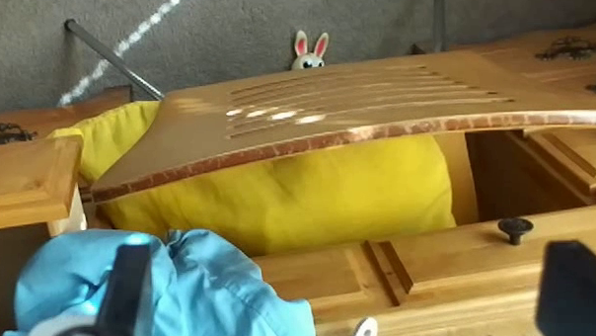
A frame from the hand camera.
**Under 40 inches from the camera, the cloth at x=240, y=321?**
yes

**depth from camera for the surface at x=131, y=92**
around 47.4 inches

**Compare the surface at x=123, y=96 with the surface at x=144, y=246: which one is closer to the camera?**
the surface at x=144, y=246

